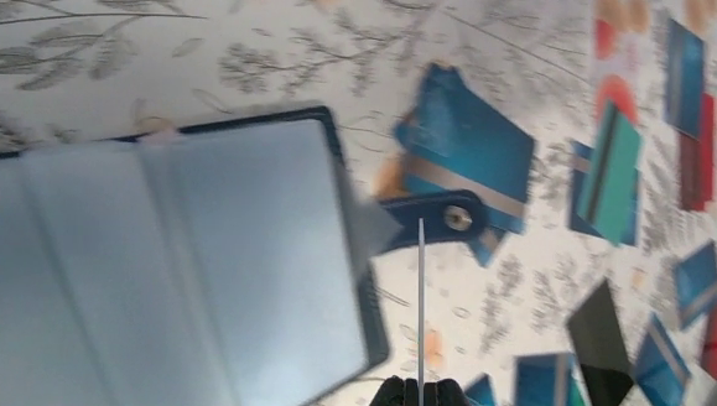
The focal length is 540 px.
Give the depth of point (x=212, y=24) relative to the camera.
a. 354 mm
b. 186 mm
b.
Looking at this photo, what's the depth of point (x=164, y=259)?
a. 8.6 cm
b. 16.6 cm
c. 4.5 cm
b.
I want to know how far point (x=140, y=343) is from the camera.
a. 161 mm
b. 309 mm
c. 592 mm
a.
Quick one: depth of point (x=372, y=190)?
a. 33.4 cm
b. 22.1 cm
b.
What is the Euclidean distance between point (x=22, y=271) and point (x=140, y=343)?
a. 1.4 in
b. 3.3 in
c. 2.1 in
a.
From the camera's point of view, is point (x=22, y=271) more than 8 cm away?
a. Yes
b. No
a.
